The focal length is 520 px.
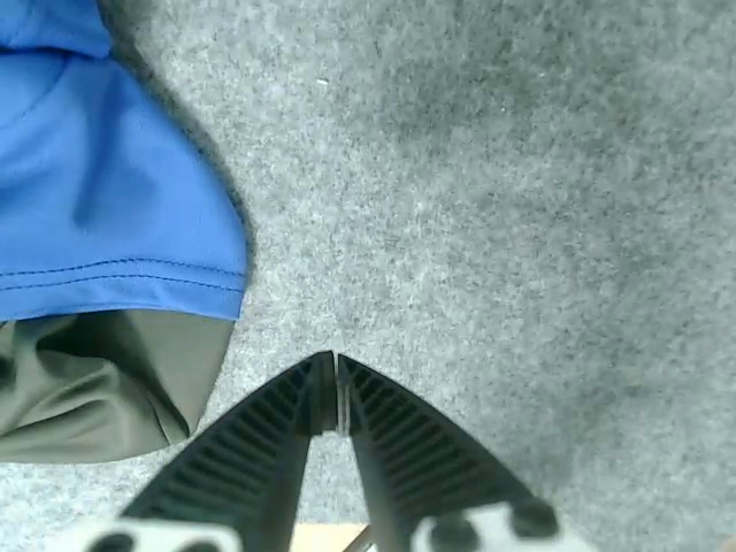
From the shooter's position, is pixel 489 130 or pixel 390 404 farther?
pixel 489 130

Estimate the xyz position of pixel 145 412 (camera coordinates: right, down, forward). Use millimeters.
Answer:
(-84, 51, 199)

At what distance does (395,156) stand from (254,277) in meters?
0.070

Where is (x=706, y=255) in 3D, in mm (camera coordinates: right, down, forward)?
(132, -8, 202)

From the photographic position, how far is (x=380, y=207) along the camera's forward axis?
0.190 metres

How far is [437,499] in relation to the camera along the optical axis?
0.081m

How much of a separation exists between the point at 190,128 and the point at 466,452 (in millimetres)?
141

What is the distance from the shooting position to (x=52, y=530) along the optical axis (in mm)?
250

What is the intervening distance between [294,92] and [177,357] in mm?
110

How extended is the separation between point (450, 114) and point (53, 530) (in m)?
0.263

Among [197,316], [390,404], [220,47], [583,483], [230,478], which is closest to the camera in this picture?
[230,478]

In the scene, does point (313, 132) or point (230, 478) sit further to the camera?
point (313, 132)

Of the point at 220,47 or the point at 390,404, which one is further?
the point at 220,47

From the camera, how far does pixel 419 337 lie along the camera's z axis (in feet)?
0.696

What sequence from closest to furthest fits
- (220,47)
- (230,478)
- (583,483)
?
1. (230,478)
2. (220,47)
3. (583,483)

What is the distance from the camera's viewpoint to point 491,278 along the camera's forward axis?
203mm

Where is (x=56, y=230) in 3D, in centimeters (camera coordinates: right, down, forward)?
(-9.0, -1.4, 15.2)

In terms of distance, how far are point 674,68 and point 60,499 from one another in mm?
308

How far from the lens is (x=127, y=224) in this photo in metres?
0.169

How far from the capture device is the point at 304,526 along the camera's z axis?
0.804 ft

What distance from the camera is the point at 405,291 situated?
204 millimetres

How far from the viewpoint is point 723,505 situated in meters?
0.254

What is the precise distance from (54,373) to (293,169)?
10.5 cm
